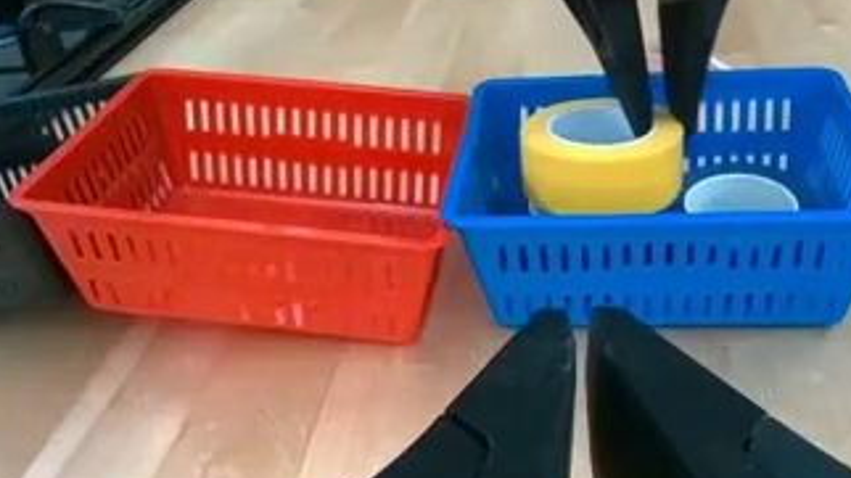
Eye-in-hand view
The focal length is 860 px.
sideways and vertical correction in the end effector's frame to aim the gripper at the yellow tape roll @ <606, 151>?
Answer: 3.2 cm to the right and 3.9 cm down
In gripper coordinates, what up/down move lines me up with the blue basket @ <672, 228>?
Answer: 5.0 cm down
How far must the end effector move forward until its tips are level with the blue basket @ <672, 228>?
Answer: 16.5 cm
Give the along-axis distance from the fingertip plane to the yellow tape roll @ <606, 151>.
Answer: 21.5 cm
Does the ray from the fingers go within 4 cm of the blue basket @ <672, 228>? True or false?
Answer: false
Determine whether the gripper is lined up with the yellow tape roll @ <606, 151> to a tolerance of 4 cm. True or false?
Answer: false
